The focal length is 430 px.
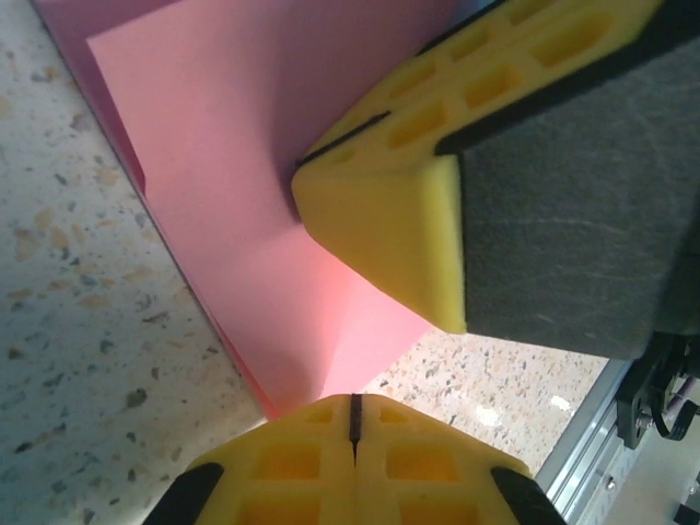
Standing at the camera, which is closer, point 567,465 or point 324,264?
point 324,264

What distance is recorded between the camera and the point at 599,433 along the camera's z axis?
277mm

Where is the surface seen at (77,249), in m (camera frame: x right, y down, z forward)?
(-0.043, -0.002, 0.067)

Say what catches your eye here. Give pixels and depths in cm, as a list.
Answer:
- paper (230, 164): 7.9 cm

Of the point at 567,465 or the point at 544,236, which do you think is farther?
the point at 567,465

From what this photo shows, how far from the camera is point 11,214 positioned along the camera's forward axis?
60mm

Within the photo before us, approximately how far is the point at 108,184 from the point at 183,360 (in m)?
0.035

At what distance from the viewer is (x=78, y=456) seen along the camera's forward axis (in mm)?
74

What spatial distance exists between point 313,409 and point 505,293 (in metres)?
0.041

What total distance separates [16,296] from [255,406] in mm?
51

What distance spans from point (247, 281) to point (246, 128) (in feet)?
0.099

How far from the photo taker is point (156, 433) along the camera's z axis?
82mm

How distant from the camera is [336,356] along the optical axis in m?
0.108

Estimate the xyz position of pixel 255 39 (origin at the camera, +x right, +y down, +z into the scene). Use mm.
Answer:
(-17, -40, 77)

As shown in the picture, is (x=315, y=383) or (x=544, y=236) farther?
(x=315, y=383)

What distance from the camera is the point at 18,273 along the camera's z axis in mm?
63

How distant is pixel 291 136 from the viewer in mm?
86

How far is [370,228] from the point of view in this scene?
72 mm
